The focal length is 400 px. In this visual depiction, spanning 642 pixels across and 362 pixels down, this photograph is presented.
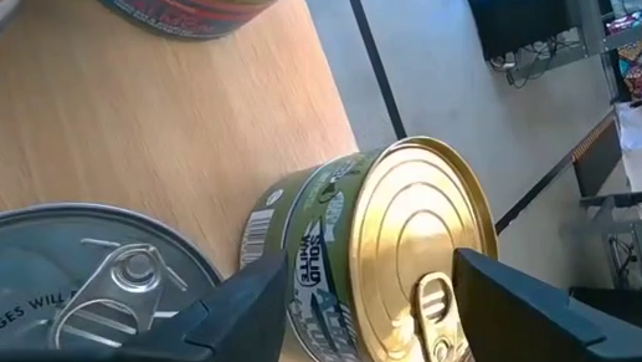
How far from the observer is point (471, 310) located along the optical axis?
0.300ft

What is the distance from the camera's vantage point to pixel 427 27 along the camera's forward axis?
2.153m

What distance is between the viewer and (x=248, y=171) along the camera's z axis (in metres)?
0.168

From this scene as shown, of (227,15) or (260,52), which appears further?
(260,52)

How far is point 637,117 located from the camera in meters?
4.070

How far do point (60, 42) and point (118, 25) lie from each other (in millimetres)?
20

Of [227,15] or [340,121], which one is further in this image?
[340,121]

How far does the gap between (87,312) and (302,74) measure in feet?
0.437

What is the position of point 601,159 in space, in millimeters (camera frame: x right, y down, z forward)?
(2686, -202, 3711)

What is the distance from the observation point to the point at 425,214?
13.8cm

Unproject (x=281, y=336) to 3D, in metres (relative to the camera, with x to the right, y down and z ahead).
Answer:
(-0.009, 0.037, 0.095)

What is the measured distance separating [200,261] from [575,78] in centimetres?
424.6

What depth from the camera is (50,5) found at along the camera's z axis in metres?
0.131

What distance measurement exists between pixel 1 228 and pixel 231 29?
0.321ft

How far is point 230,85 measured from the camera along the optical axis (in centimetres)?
16.7

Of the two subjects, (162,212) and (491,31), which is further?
(491,31)

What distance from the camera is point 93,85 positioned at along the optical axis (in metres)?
0.135
